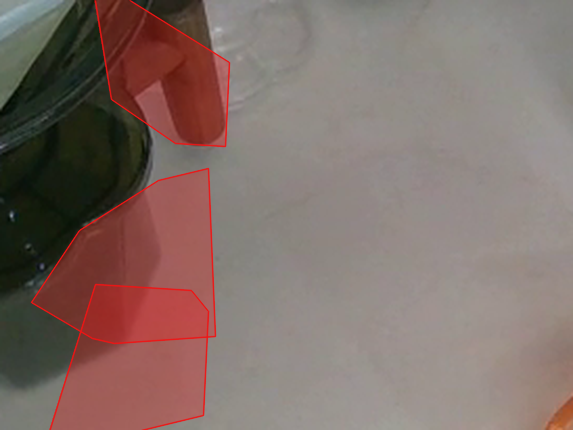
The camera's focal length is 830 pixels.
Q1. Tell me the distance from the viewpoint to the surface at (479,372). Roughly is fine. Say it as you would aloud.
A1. three hundred fourteen millimetres

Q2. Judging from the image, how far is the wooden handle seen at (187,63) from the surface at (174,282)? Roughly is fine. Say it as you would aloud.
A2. eighty-four millimetres

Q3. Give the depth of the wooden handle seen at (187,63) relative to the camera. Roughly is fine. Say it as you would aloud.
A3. two hundred seventy-nine millimetres

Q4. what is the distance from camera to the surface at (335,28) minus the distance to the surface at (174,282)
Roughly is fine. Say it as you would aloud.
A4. fifty-seven millimetres

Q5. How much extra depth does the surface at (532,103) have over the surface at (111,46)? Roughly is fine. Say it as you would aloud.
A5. two hundred twelve millimetres

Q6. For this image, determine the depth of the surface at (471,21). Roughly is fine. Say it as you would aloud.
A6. three hundred eighty-five millimetres

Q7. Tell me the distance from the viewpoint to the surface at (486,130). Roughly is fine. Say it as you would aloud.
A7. three hundred sixty-one millimetres

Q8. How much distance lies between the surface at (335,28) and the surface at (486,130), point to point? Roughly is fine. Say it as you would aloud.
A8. eighty-one millimetres

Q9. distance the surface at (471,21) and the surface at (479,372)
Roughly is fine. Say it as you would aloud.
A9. one hundred sixty-nine millimetres

